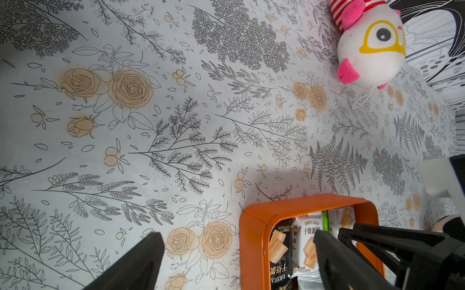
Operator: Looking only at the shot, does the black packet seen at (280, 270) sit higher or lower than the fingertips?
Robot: lower
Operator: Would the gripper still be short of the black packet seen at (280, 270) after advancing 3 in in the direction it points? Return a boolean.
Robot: false
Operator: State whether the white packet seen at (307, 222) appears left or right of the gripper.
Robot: right
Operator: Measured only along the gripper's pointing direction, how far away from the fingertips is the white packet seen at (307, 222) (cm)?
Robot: 8
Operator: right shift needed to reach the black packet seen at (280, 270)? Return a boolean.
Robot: true
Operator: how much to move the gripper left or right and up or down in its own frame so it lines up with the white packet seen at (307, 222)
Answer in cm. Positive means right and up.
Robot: 9, -9
